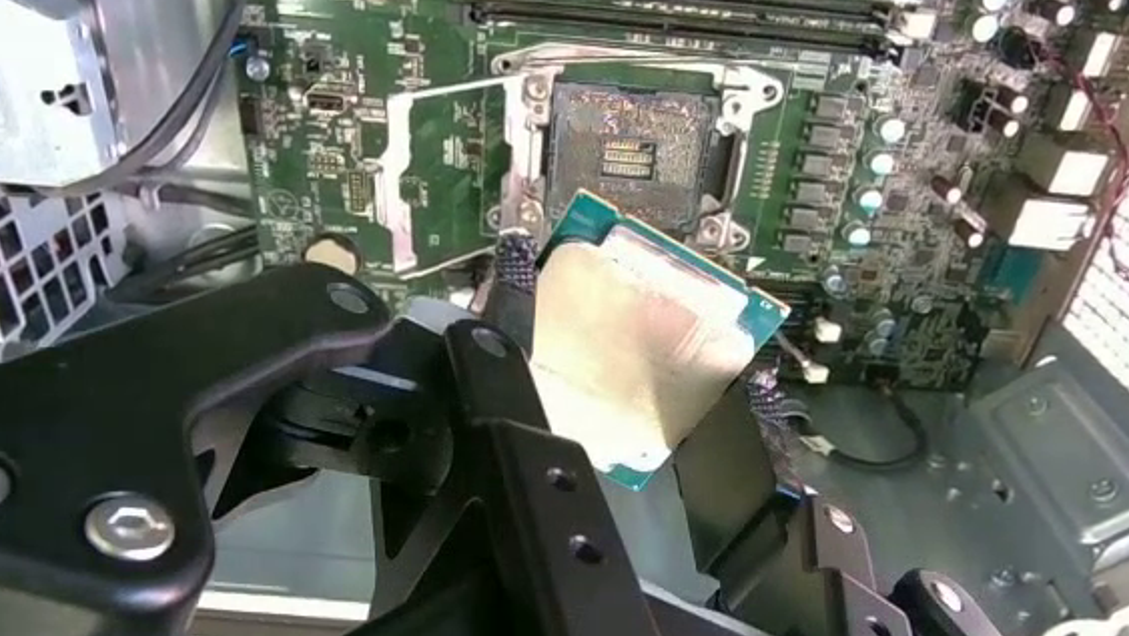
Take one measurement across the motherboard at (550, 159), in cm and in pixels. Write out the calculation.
Physical size ~ 30.4 cm
Edge pixels: (249, 159), (1109, 159)
Size in the image = 1109 - 249 = 860 px
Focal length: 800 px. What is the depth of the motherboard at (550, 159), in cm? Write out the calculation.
Distance from the camera = focal length * physical size / size in the image = 800 * 30.4 / 860 = 28.3 cm
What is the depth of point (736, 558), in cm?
12.8
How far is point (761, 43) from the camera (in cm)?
27.0
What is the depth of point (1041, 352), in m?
0.298
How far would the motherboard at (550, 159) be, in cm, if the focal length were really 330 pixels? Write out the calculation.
Distance from the camera = focal length * physical size / size in the image = 330 * 30.4 / 860 = 11.7 cm
